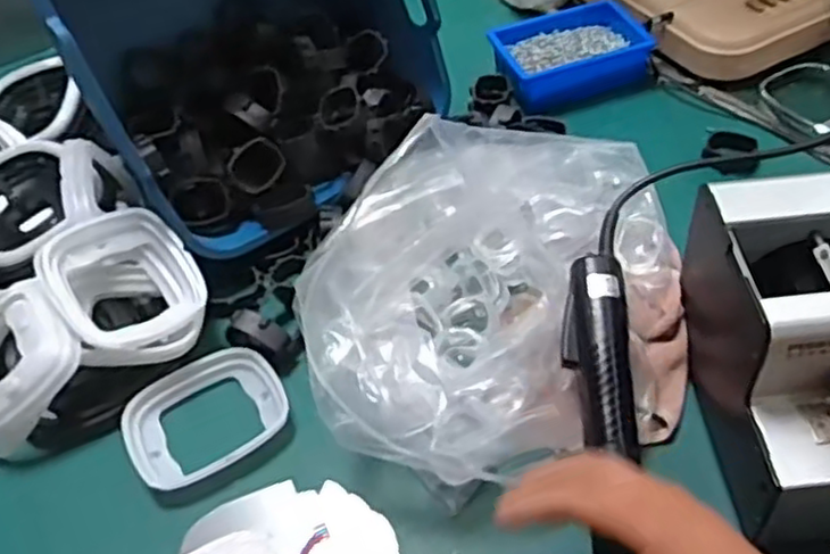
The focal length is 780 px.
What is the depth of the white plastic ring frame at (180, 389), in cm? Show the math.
Edges: (129, 456), (281, 380)
Actual span ≈ 11.8 cm
Span in pixels = √((281 - 129)² + (456 - 380)²) = 170 px
Distance = focal length × actual span / span in pixels = 780 × 11.8 / 170 = 54.1 cm
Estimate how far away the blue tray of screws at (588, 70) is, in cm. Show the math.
Edges: (496, 70), (645, 26)
Actual span ≈ 16.1 cm
Span in pixels = √((645 - 496)² + (70 - 26)²) = 155 px
Distance = focal length × actual span / span in pixels = 780 × 16.1 / 155 = 81.0 cm
